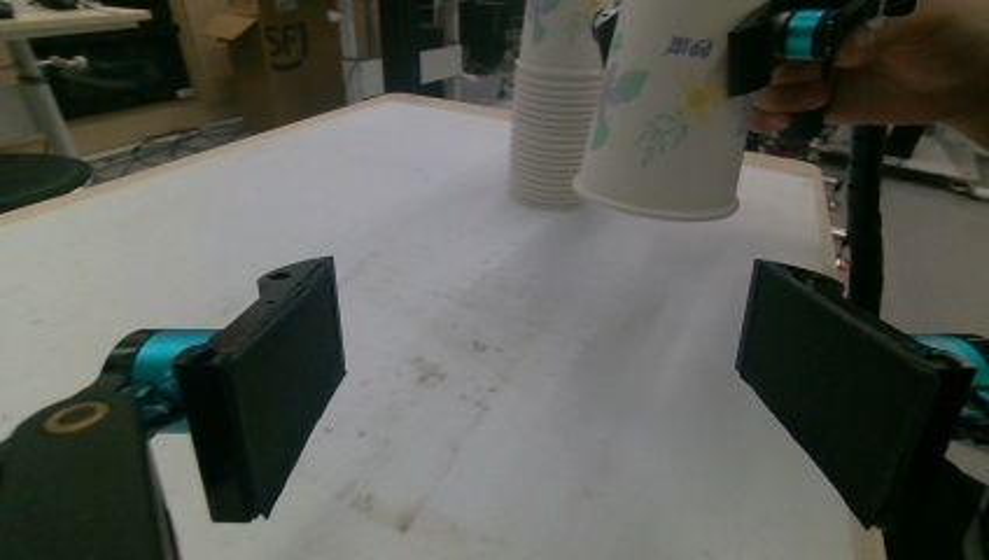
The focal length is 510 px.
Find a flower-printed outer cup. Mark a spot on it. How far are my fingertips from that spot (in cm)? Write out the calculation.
Where the fingertips would meet: pixel (537, 313), depth ≈ 11.4 cm
Flower-printed outer cup: pixel (661, 169), depth ≈ 18.7 cm
Ahead = object depth − fingertip depth = 18.7 − 11.4 = 7.3 cm
Right of the fingertips ≈ 5.2 cm
Down from the fingertips ≈ -4.8 cm
Distance = √(ahead² + right² + down²) = √(7.3² + 5.2² + (-4.8)²) = 10.2 cm
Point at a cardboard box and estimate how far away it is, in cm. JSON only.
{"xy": [278, 33], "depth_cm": 223.6}
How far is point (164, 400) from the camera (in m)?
0.071
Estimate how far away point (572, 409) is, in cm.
22.3
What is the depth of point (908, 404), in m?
0.063
